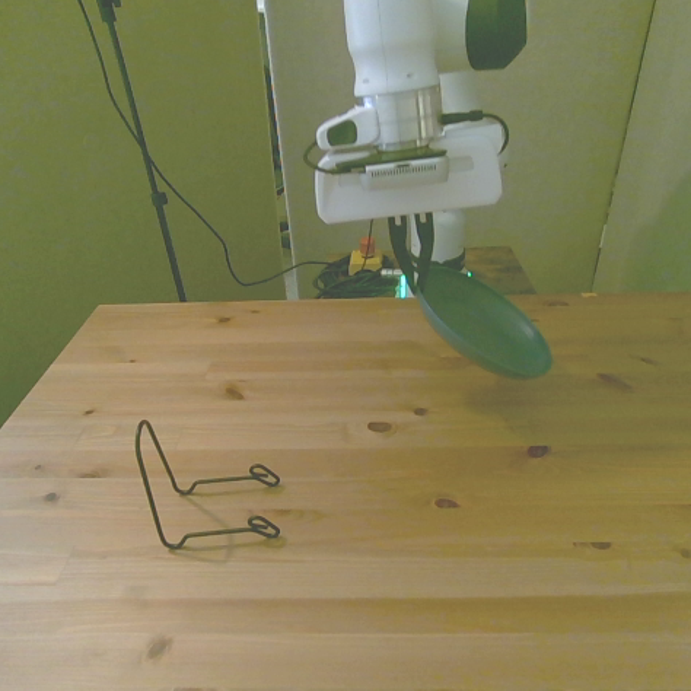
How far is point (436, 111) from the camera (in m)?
0.57
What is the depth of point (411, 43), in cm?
52.6
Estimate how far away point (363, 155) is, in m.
0.59
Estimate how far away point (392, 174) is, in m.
0.60
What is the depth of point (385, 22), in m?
0.52
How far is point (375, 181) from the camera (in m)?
0.61
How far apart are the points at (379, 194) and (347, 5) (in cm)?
17.9
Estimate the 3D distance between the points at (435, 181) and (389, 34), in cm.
14.8
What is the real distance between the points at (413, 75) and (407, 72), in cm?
0.6
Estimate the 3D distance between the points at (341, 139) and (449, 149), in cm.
11.1
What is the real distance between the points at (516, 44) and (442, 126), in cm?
11.4
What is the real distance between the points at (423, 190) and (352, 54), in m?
0.15
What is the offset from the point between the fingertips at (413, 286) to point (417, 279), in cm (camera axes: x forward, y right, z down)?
-1.6, 0.3, -0.7
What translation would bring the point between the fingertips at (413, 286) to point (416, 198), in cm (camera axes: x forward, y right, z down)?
-6.6, -0.4, -8.8
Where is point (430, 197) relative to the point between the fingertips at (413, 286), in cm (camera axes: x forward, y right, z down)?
-6.8, 1.2, -8.9
